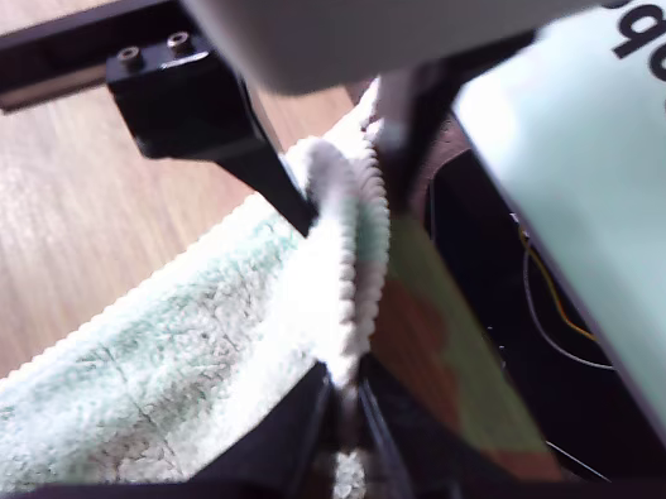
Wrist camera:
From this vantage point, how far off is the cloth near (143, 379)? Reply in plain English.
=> The depth is 212 millimeters.
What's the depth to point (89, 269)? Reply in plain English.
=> Depth: 252 millimeters.
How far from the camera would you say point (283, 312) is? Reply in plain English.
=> About 209 millimeters.
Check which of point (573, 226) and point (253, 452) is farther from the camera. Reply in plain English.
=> My answer is point (573, 226).
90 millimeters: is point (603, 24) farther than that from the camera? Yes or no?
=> yes
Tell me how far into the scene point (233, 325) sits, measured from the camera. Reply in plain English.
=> It's 212 millimeters away.
